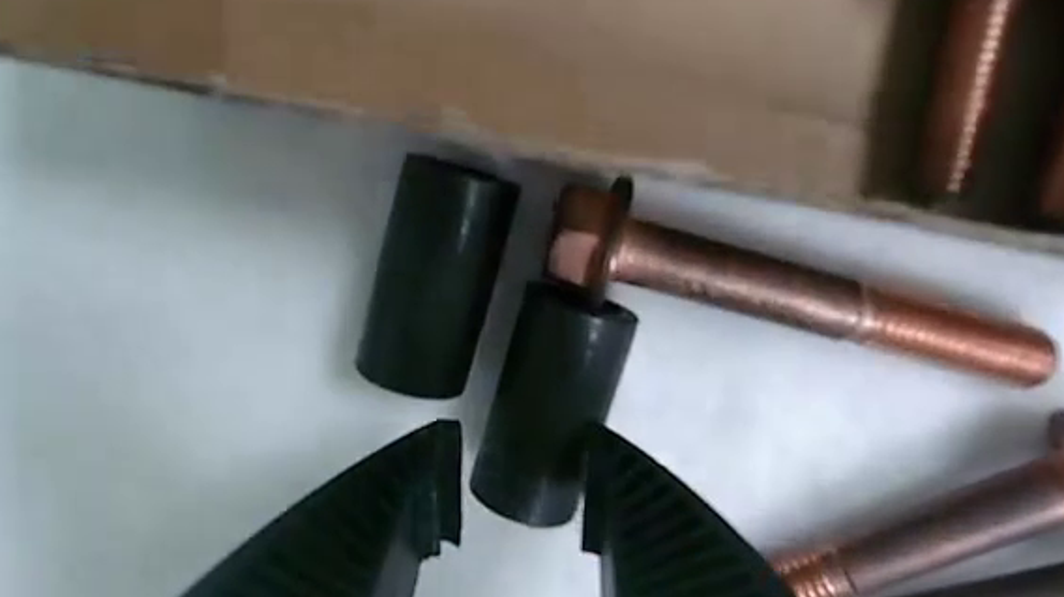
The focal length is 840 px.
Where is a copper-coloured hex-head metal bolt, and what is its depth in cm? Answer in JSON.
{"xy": [602, 246], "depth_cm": 11.7}
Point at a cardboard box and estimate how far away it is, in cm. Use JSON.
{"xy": [714, 32], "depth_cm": 12.0}
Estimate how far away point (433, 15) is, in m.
0.12
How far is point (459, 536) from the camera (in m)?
0.13
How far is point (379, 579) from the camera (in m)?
0.10
